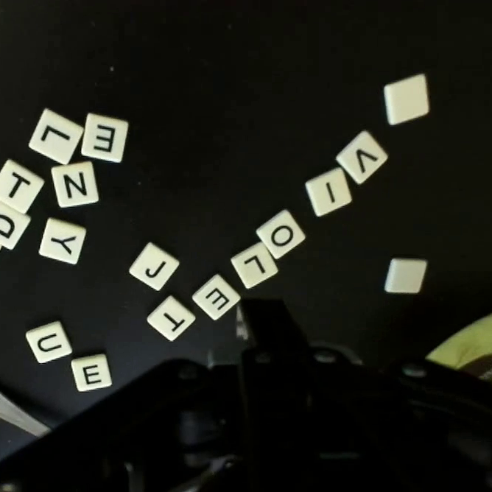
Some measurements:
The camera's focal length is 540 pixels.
Width of the partly hidden tile @ (154, 266) greater than 9 mm?
=> yes
